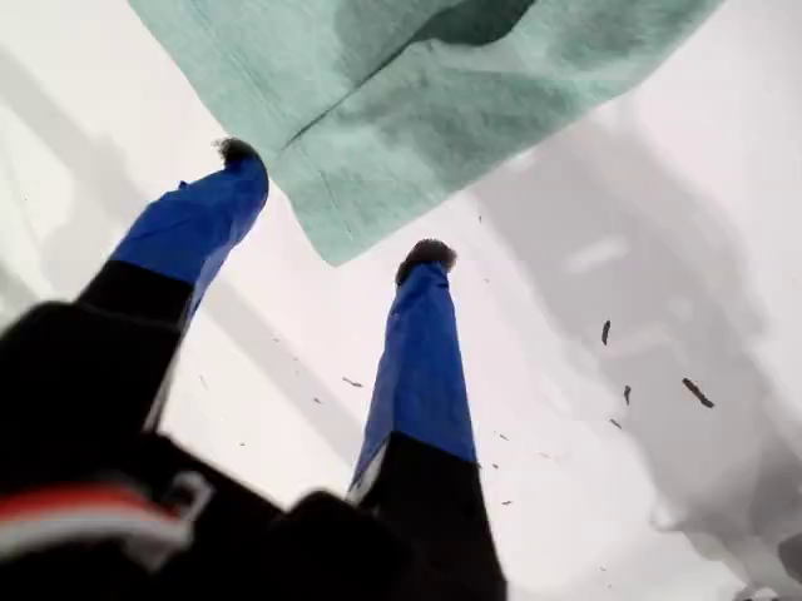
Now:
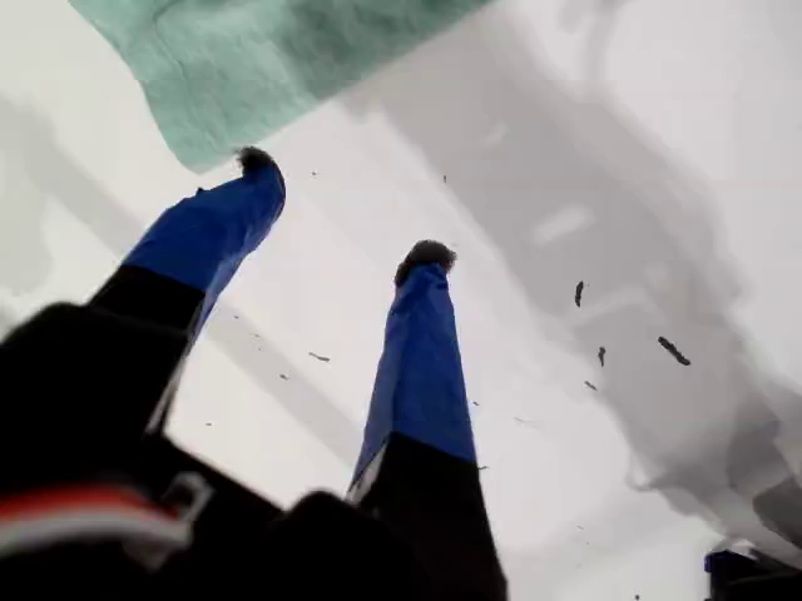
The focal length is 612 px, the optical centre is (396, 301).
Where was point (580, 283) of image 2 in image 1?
[607, 322]
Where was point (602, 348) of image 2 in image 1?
[627, 387]
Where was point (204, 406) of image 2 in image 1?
[239, 426]
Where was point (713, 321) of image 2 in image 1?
[737, 363]
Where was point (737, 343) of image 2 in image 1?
[761, 386]
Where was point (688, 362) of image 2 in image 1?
[711, 404]
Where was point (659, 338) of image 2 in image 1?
[684, 379]
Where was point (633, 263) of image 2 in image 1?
[659, 303]
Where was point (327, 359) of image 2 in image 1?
[360, 386]
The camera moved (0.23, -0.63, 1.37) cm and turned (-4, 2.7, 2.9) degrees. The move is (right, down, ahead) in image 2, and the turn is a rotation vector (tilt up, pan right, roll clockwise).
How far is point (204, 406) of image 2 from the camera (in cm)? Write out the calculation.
Match in image 1: (239, 426)
Lens distortion: small
Without the rotation = (239, 426) rotated by (4, -2.7, -2.9) degrees = (215, 392)
Parallax in y = 392 - 406 = -14 px
Pixels from centre = 392 - 301 = 91 px
Depth = (focal length * move down - pixels from centre * move ahead) / parallax = (612 * (-0.63) - 91 * 1.37) / (-14) = (-385.56 - 124.67) / (-14) = -510.23 / (-14) = 36.4 cm
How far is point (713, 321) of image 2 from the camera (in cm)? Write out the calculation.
Match in image 1: (737, 363)
Lens distortion: small
Without the rotation = (737, 363) rotated by (4, -2.7, -2.9) degrees = (701, 303)
Parallax in y = 303 - 321 = -18 px
Pixels from centre = 303 - 301 = 2 px
Depth = (focal length * move down - pixels from centre * move ahead) / parallax = (612 * (-0.63) - 2 * 1.37) / (-18) = (-385.56 - 2.74) / (-18) = -388.3 / (-18) = 21.6 cm
